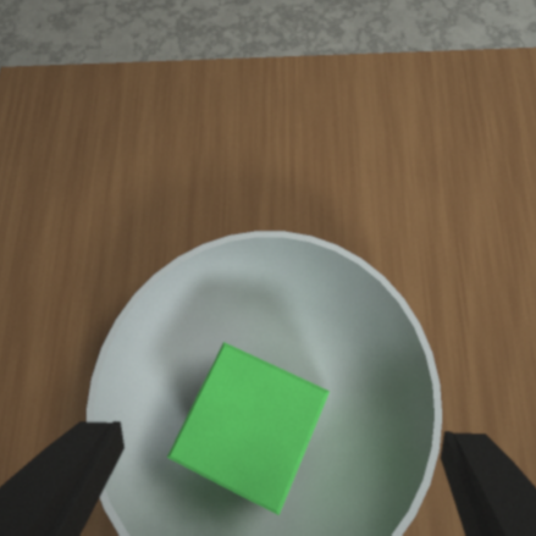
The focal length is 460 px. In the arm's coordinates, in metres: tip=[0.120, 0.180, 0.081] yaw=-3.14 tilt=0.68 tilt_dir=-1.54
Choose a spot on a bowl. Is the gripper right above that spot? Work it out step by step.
Bowl: at (300, 332)
Spot straight below the gripper: (296, 422)
Error right in the image ≈ -0.002 m
Error up in the image ≈ 0.041 m
Image right, in the arm's axes = (cos(yaw), sin(yaw)) = (cos(-3.14), sin(-3.14)) = (-1.000, -0.002)
Image up, in the arm's axes = (-sin(yaw), cos(yaw)) = (0.002, -1.000)
Move = error right × image right + error up × image up = -0.002 × (-1.000, -0.002) + 0.041 × (0.002, -1.000) = (0.002, -0.041) m
Goal = tip + move = (0.120, 0.180) + (0.002, -0.041) = (0.122, 0.139) m
Length of the move = √(0.002² + (-0.041)²) = 0.041 m
Lined up (within 0.02 m)? 0.041 ≥ 0.02, so no
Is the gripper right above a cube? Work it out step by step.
Cube: at (249, 427)
Spot straight below the gripper: (296, 422)
Error right in the image ≈ -0.018 m
Error up in the image ≈ -0.003 m
Image right, in the arm's axes = (cos(yaw), sin(yaw)) = (cos(-3.14), sin(-3.14)) = (-1.000, -0.002)
Image up, in the arm's axes = (-sin(yaw), cos(yaw)) = (0.002, -1.000)
Move = error right × image right + error up × image up = -0.018 × (-1.000, -0.002) + (-0.003) × (0.002, -1.000) = (0.018, 0.003) m
Goal = tip + move = (0.120, 0.180) + (0.018, 0.003) = (0.138, 0.183) m
Length of the move = √(0.018² + 0.003²) = 0.018 m
Lined up (within 0.02 m)? 0.018 < 0.02, so yes
